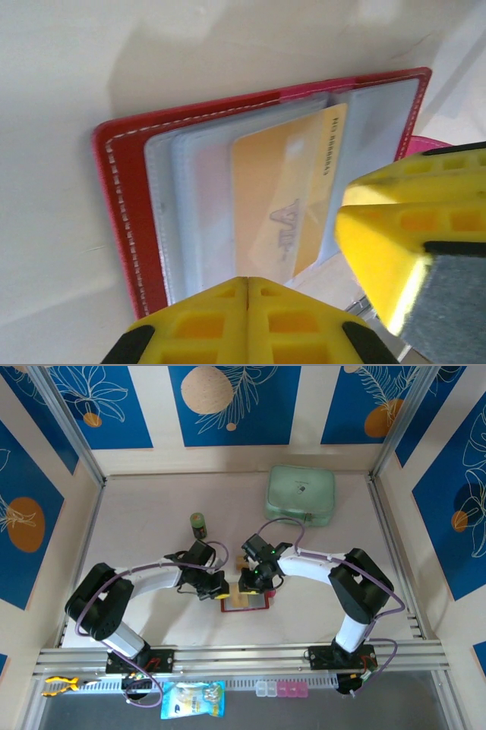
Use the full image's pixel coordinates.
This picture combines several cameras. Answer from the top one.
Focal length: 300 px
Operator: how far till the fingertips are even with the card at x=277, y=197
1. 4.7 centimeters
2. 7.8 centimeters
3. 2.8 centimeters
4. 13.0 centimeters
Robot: 3
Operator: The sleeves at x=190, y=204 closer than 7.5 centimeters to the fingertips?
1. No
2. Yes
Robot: 2
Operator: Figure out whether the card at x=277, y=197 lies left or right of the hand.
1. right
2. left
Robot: 1
